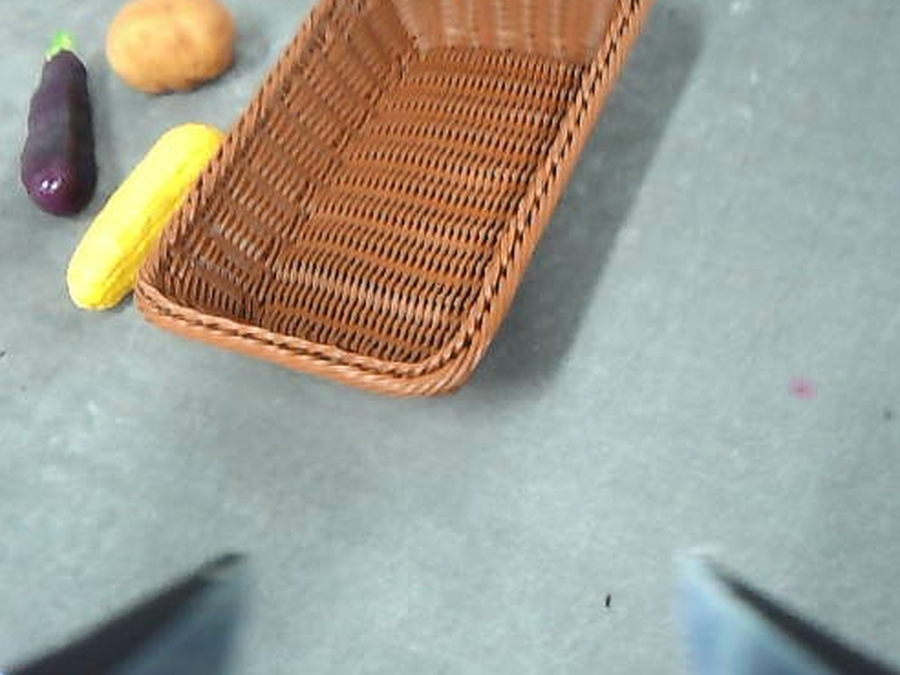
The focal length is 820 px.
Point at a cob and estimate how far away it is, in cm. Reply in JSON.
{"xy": [139, 216], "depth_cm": 47.5}
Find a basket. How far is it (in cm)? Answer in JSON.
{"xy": [511, 231], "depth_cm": 37.2}
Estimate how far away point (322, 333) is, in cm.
43.7
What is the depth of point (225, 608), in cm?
10.6
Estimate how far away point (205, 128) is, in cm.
49.3
